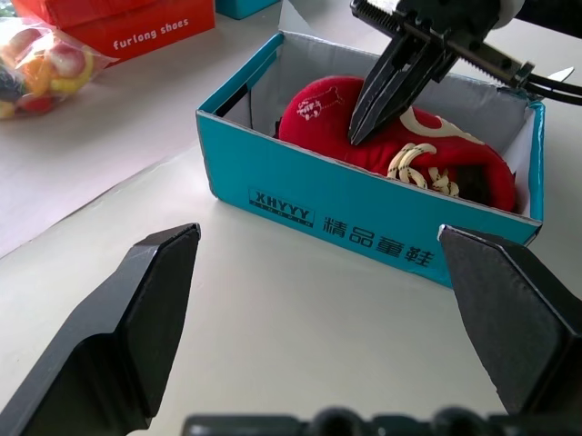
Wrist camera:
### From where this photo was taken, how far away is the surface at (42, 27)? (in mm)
317 mm

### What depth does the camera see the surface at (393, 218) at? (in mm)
214 mm

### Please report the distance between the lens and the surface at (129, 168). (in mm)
303 mm

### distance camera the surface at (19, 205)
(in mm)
276 mm

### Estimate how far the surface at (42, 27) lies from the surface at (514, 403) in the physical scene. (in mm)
420 mm

